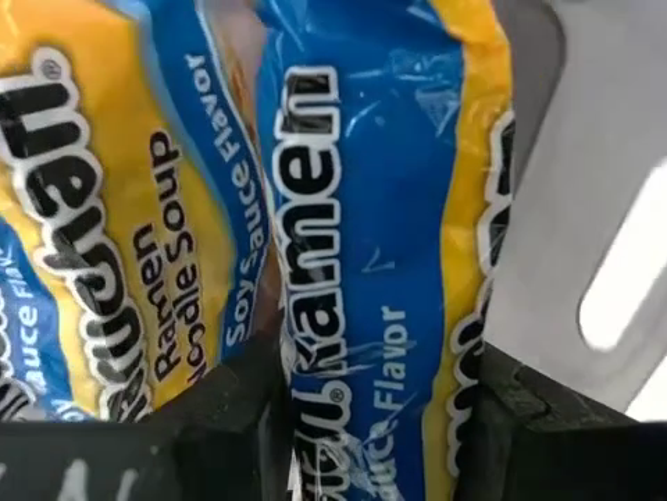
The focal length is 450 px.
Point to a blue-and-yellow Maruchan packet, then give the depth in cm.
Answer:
(359, 209), 6.0 cm

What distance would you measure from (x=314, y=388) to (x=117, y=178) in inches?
1.90

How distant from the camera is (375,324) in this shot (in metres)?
0.065

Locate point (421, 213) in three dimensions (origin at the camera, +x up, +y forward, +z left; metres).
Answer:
(0.005, 0.061, -0.012)

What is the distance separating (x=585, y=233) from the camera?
196mm

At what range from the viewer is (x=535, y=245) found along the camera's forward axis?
199 mm

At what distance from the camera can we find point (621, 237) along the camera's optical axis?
0.198 m

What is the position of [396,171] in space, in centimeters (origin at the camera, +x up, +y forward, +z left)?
(1.0, 5.9, -0.8)

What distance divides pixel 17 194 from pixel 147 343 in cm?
3.5

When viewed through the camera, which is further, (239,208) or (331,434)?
(239,208)

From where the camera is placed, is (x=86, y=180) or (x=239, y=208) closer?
(x=86, y=180)

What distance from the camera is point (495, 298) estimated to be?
0.698ft

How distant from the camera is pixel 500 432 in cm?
6.5

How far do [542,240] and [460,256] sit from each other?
0.500ft

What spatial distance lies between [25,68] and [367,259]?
57 mm

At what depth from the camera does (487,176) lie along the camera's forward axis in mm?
61

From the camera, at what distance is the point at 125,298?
8.0 cm
